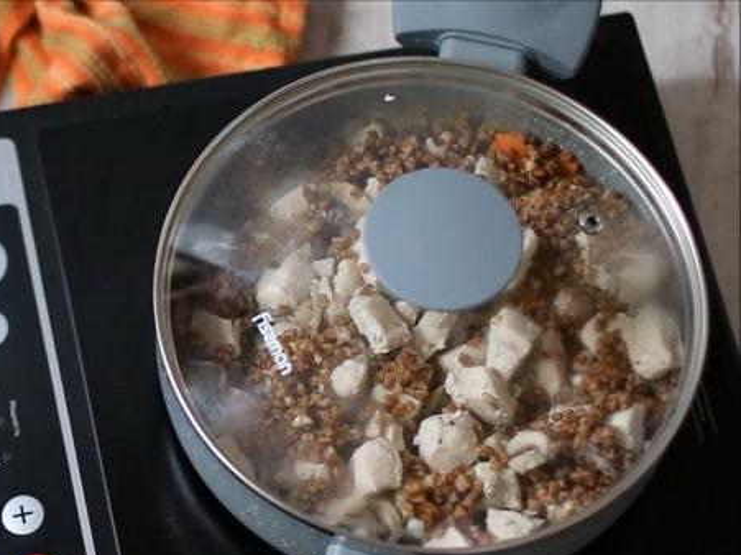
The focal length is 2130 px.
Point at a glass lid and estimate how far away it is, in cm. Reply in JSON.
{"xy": [428, 304], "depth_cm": 90.4}
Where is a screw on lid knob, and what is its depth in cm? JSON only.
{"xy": [442, 238], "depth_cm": 90.9}
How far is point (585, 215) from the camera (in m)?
0.968
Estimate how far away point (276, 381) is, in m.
0.950
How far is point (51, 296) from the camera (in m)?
1.057
